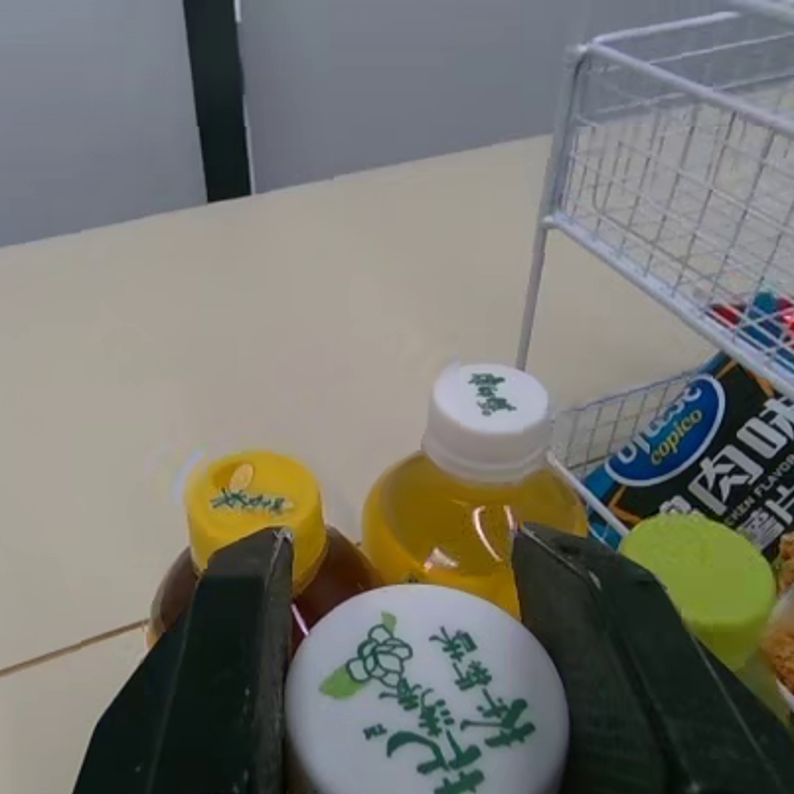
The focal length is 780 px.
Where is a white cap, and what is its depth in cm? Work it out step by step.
Pixel: (488, 423)
Edge pixels: (428, 414), (549, 432)
Size in pixels = sqrt((549 - 428)**2 + (432 - 414)**2) = 122 px
Actual size ~ 2.9 cm
Distance = focal length * actual size / size in pixels = 780 * 2.9 / 122 = 18.5 cm
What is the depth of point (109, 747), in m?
0.063
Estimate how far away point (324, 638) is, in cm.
8.5
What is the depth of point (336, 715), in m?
0.078
